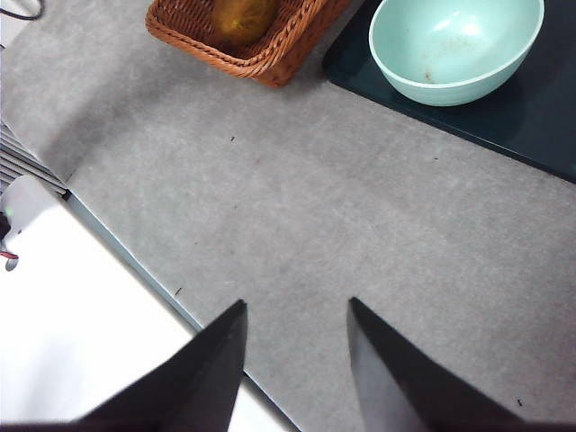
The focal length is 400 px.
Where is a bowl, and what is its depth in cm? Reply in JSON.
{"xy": [445, 53], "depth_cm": 35.3}
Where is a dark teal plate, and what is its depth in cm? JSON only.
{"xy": [525, 121], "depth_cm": 30.8}
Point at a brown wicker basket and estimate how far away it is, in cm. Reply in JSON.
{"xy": [181, 22], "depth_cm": 45.3}
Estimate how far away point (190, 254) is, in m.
0.377
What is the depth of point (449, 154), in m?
0.325
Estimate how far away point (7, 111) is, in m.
0.578
